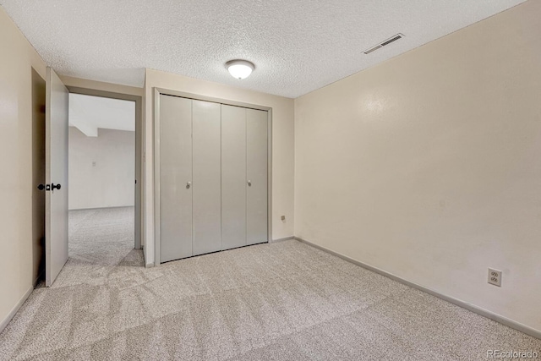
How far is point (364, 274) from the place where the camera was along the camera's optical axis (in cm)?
265

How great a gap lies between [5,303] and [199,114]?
2.46 m

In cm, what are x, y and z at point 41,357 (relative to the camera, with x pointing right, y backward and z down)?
(-137, -142, 106)

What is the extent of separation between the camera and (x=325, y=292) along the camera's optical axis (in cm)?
223

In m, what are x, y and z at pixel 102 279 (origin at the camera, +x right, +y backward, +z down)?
(-1.76, -2.49, 1.04)

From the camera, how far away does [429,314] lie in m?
1.89

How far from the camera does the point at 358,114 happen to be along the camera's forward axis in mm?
2877

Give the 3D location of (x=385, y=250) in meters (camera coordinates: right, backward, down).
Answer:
(1.26, -2.61, 0.77)

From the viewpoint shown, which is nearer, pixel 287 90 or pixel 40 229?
pixel 40 229

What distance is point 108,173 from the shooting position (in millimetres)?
7160

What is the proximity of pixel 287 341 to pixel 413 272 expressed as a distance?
4.96 feet

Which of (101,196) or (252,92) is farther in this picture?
(101,196)

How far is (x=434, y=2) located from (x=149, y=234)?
342 cm

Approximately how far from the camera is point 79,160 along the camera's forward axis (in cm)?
677

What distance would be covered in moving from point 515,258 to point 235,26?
2.79 metres

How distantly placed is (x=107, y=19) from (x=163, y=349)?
8.05 ft

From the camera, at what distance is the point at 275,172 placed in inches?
150

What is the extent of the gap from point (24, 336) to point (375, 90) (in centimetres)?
369

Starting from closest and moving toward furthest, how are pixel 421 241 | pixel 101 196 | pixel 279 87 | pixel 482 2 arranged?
1. pixel 482 2
2. pixel 421 241
3. pixel 279 87
4. pixel 101 196

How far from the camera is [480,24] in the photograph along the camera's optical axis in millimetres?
1880

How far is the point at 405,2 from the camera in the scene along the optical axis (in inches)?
66.6

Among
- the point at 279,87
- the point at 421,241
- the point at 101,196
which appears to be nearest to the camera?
the point at 421,241

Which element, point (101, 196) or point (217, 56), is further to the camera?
point (101, 196)
